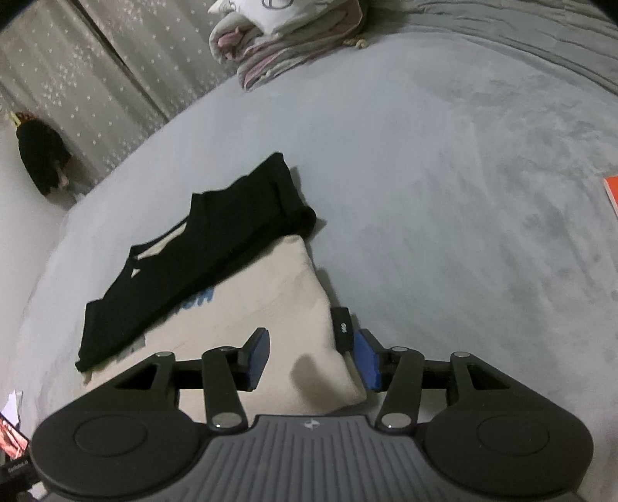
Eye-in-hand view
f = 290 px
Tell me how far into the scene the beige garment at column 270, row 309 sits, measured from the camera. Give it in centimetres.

roughly 22.2 cm

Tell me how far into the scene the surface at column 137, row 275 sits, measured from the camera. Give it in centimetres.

roughly 36.5 cm

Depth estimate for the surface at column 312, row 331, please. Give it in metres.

roughly 0.188 m

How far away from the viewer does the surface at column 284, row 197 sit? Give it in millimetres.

roughly 285 mm

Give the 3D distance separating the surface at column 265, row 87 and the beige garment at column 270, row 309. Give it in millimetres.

roughly 729 mm

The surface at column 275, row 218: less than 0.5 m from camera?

yes

